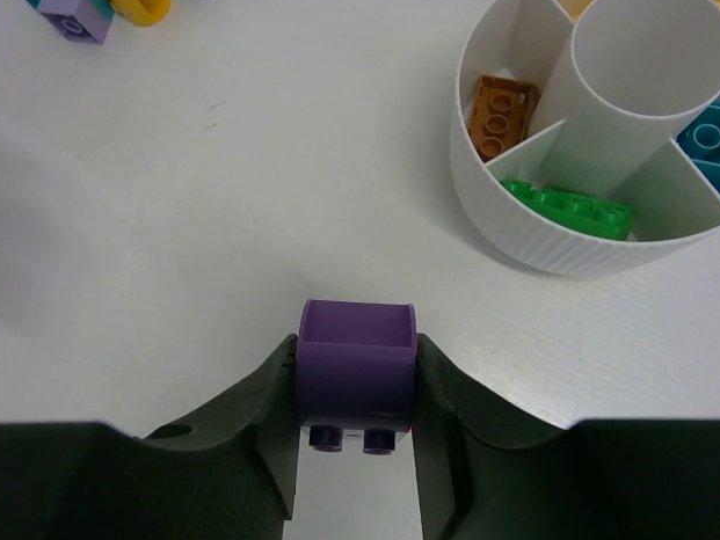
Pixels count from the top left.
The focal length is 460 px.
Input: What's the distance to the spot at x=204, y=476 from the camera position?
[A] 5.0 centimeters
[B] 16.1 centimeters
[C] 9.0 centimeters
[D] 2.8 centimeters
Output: A
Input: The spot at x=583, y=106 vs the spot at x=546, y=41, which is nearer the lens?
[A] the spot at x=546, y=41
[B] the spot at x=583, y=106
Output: B
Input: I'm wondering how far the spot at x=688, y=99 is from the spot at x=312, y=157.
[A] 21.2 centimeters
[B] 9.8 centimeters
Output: A
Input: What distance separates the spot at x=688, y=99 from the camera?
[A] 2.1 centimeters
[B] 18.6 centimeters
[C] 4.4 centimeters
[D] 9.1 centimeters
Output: B
